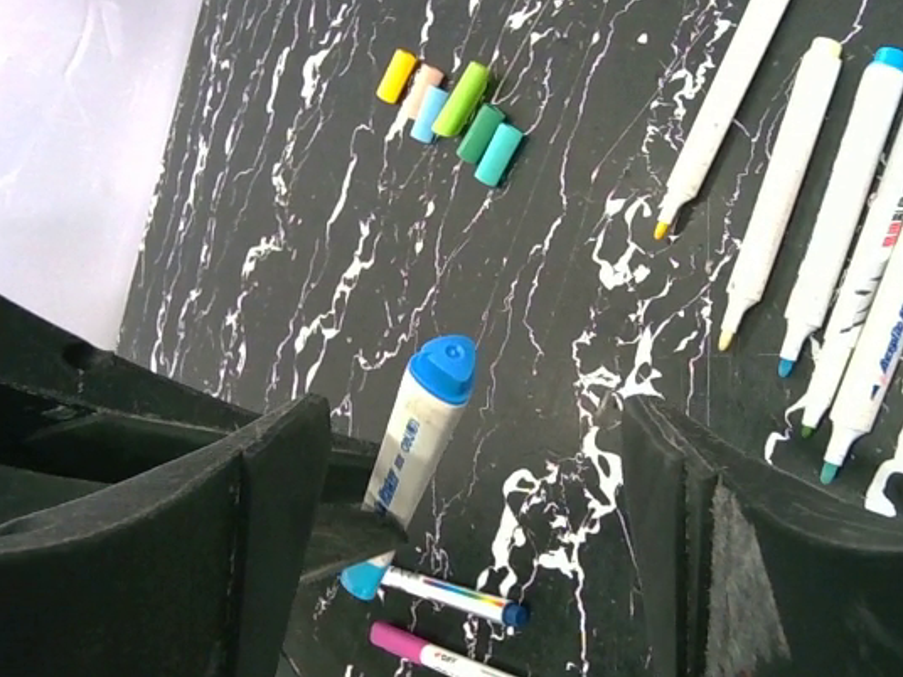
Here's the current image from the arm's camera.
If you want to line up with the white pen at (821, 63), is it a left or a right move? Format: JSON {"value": "right"}
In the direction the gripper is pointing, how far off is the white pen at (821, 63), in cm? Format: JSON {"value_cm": 13.0}
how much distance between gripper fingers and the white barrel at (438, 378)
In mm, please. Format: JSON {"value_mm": 34}
